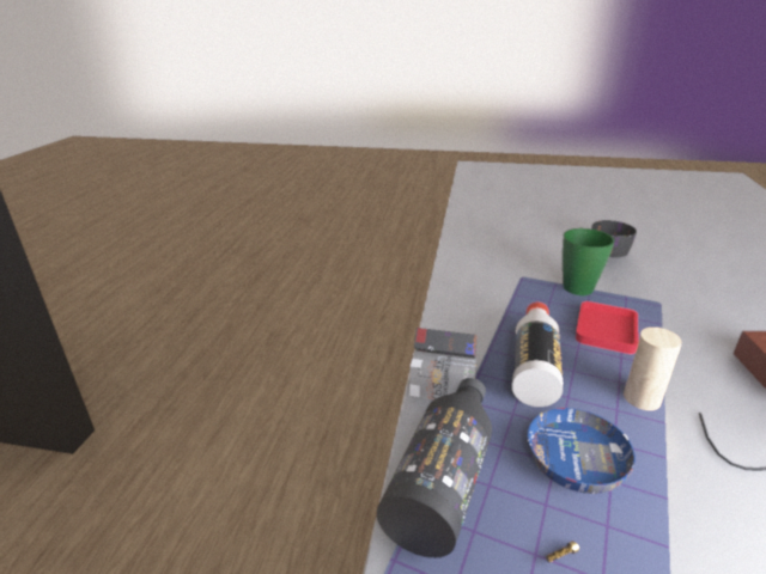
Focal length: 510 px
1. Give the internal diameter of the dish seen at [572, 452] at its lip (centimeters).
~10.0 cm
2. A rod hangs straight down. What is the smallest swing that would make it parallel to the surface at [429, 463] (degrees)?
~86°
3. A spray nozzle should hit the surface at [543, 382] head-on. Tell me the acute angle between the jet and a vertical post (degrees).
~90°
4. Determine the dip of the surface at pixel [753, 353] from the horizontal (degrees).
~89°
